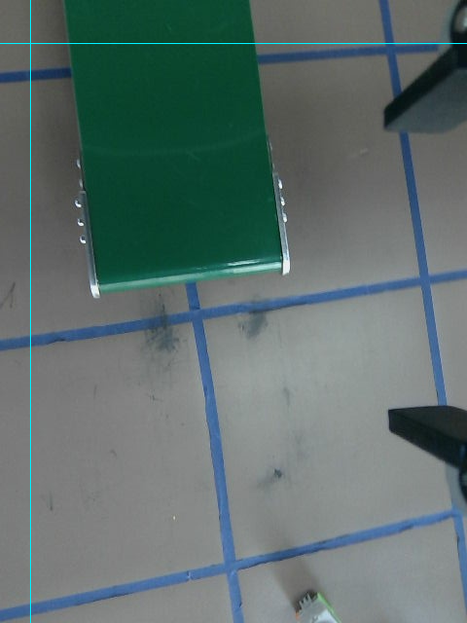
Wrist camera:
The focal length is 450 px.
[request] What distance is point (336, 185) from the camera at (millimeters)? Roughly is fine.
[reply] Around 451 mm.
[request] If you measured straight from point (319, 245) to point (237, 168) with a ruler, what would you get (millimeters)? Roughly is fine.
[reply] Around 128 mm.
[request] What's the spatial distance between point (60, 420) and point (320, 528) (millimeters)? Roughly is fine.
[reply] Around 270 mm.
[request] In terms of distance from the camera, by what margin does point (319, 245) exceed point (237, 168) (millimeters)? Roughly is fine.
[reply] Around 84 mm.
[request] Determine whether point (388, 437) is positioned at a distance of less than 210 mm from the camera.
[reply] No.
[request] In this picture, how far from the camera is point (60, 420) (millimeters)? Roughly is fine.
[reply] Around 410 mm.
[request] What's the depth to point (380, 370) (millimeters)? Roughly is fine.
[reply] Around 453 mm.
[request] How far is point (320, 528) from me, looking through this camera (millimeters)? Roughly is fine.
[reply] Around 441 mm.
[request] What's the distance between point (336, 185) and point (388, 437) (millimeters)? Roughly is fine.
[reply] Around 259 mm.
